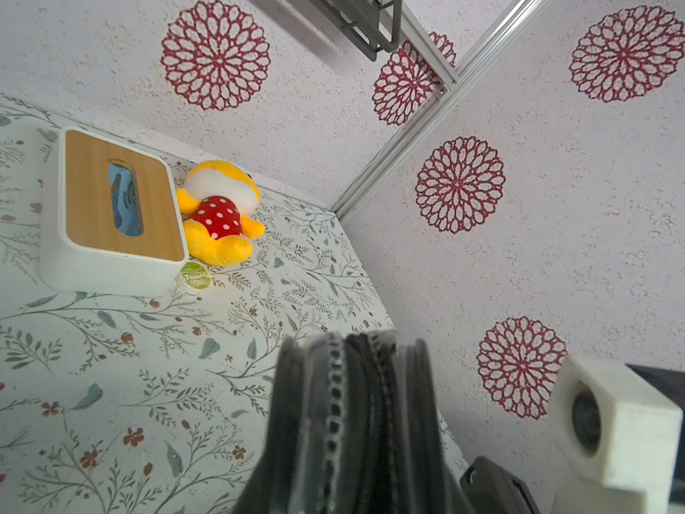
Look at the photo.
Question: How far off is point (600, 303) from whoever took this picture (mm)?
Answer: 611 millimeters, roughly.

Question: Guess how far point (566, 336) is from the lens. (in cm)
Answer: About 64.1 centimeters.

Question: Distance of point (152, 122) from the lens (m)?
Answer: Point (152, 122) sits about 0.624 meters away.

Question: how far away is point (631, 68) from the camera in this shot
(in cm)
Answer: It's about 60.4 centimeters away.

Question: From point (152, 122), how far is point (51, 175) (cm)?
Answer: The distance is about 26.2 centimeters.

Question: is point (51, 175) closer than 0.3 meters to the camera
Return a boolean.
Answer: false

